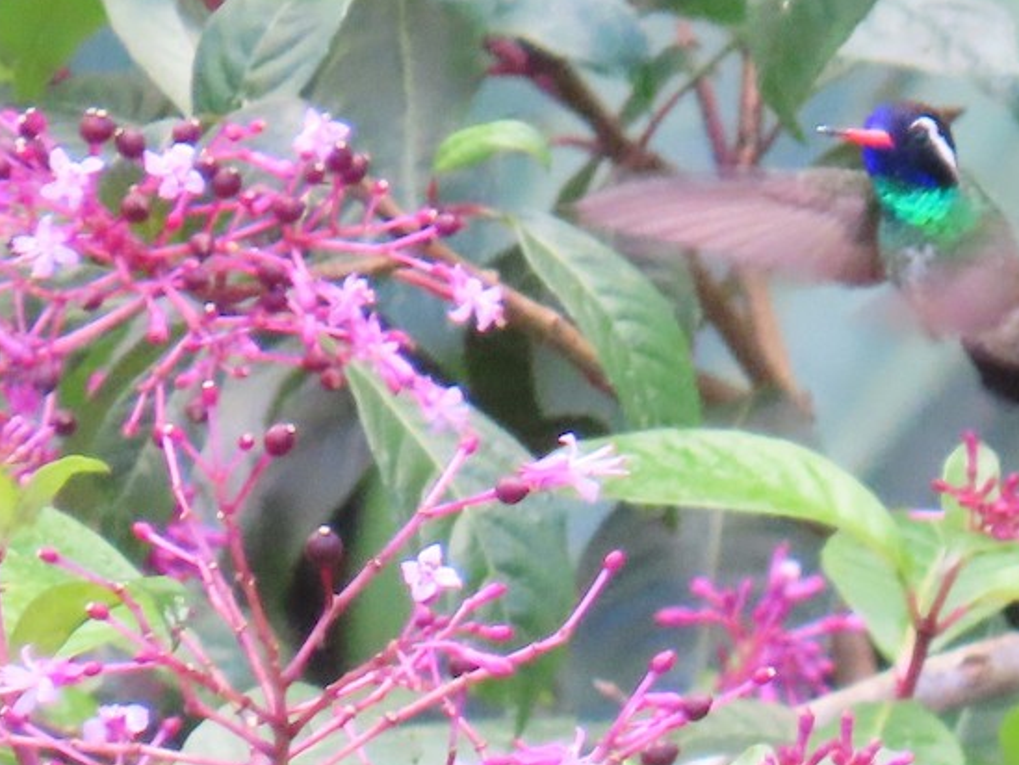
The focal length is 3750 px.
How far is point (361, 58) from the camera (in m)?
0.769
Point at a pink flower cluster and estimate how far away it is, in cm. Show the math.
Pixel: (765, 630)
Endpoints: (670, 606), (832, 663)
Apparent span = √((832 - 670)² + (663 - 606)²) = 172 px
Physical span ≈ 3.4 cm
Depth = focal length × physical span / apparent span = 3750 × 3.4 / 172 = 74.1 cm
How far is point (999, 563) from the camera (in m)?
0.629
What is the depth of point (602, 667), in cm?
86.7
